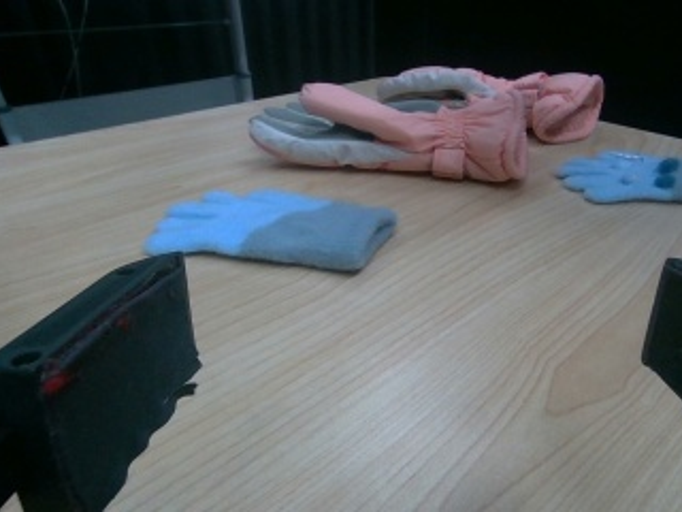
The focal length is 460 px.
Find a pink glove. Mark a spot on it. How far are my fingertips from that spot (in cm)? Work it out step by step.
Where the fingertips would meet: at (414, 287), depth: about 11.4 cm
Pink glove: at (339, 131), depth: about 34.6 cm
Ahead = object depth - fingertip depth = 34.6 - 11.4 = 23.2 cm
Right of the fingertips: about -3.6 cm
Down from the fingertips: about -10.1 cm
Distance = sqrt(ahead^2 + right^2 + down^2) = sqrt(23.2^2 + (-3.6)^2 + (-10.1)^2) = 25.6 cm
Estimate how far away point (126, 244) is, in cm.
26.1
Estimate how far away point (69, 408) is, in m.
0.058
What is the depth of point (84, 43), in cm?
138.7
